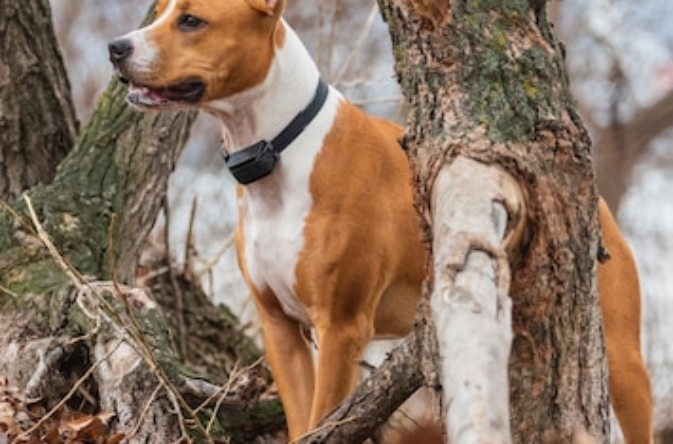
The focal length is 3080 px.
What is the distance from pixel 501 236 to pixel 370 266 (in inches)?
130

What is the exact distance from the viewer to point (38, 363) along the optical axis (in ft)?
35.4

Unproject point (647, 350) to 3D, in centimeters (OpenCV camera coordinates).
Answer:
(212, 87, 2103)

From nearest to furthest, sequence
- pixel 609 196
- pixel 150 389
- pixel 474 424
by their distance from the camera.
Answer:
1. pixel 474 424
2. pixel 150 389
3. pixel 609 196

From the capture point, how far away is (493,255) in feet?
22.8

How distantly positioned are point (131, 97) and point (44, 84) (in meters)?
2.38

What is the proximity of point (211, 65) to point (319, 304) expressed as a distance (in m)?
0.89

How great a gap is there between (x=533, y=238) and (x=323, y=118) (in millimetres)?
3200

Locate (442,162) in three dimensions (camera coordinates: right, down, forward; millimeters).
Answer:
(261, -147, 7575)

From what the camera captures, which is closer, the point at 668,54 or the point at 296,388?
the point at 296,388

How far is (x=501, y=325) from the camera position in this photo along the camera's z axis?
668 centimetres

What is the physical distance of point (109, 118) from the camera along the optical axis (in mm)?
12289

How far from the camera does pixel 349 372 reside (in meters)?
10.5

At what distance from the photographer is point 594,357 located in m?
7.93

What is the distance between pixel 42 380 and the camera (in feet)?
35.0

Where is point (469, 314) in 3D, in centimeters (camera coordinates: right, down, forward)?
(29, 20, 664)

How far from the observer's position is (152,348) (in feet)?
34.0

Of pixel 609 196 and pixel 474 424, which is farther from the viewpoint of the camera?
pixel 609 196

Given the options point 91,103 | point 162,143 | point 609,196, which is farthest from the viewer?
point 609,196

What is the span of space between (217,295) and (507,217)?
38.9 ft

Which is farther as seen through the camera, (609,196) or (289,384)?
(609,196)

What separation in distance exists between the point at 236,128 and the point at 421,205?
2928 mm

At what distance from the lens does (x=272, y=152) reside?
34.4ft
